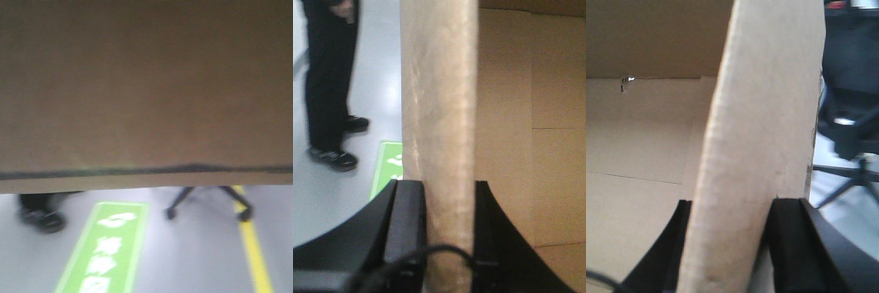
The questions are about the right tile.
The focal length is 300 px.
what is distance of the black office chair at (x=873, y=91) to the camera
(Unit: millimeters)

I'd estimate 979 millimeters.

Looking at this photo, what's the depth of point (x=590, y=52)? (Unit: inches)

That's 13.2 inches.

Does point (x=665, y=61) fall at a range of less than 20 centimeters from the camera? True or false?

false

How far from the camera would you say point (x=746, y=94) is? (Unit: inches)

3.4 inches or so.

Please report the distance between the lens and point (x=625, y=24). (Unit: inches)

Roughly 10.4 inches from the viewpoint.

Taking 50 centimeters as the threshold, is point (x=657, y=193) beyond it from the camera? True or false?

false

